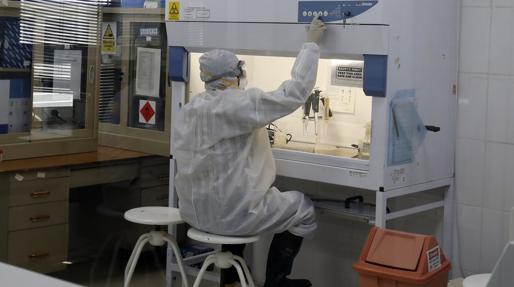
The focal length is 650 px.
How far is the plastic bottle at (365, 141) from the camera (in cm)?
293.2
